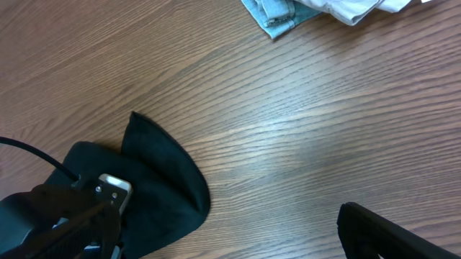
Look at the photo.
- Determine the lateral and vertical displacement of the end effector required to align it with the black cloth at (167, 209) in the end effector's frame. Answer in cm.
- left: 9.1 centimetres; down: 18.1 centimetres
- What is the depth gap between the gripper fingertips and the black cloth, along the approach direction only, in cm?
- ~19.1 centimetres
